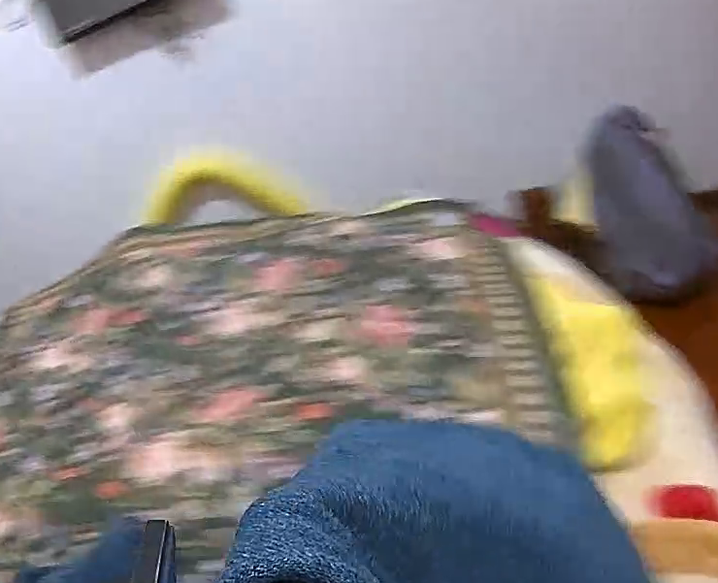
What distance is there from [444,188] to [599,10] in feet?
2.250

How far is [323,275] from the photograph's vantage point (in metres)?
0.723

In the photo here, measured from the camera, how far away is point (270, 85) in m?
1.440

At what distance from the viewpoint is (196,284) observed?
769 millimetres

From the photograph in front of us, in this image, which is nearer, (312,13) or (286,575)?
(286,575)

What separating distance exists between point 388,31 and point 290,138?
38.2cm

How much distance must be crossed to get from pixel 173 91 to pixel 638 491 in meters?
1.374

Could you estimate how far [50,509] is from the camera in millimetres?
486

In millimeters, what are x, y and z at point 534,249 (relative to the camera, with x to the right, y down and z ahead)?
(211, -53, 692)

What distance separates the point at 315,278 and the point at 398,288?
0.444 feet

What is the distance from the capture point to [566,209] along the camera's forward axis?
61.49 inches

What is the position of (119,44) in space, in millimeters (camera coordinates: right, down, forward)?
(-560, -647, 1331)

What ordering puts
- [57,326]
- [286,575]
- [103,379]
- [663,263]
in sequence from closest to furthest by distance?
[286,575] → [103,379] → [57,326] → [663,263]

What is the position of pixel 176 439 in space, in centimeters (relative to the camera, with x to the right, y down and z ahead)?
(-15.4, 12.6, 47.9)

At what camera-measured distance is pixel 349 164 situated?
1.562 meters

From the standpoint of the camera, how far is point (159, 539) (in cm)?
9.7

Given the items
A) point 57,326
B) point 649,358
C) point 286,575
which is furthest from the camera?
point 57,326

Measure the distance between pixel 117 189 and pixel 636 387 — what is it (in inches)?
55.84

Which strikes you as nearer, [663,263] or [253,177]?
[663,263]

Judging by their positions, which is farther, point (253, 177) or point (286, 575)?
point (253, 177)

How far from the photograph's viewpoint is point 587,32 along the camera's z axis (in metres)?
1.418

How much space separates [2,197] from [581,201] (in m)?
1.603

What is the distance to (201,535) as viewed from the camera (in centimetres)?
40.7
